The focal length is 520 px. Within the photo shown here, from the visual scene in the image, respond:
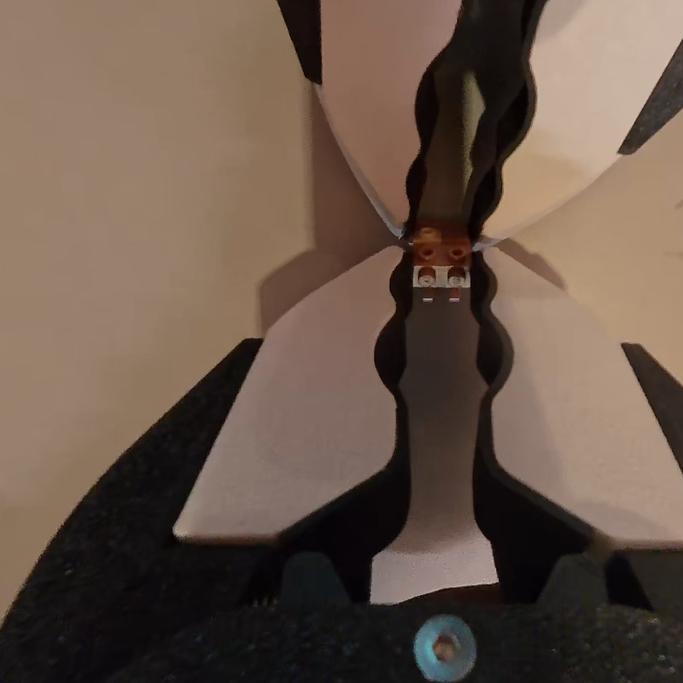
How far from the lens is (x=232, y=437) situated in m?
0.081

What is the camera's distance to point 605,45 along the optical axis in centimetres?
8.4

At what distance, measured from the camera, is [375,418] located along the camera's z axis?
3.18 inches

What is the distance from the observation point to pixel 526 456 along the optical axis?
7.2 centimetres

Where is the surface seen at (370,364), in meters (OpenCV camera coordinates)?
(0.006, 0.004, 0.090)

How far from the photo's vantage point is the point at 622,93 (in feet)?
0.296

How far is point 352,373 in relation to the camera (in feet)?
0.291

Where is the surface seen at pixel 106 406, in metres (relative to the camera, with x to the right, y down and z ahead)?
(-0.073, 0.020, 0.190)

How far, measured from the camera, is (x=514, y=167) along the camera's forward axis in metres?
0.112

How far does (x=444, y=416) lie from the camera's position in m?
0.170

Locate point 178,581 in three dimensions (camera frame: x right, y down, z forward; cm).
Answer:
(-1.7, 2.6, 6.6)

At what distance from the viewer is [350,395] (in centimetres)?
8.5
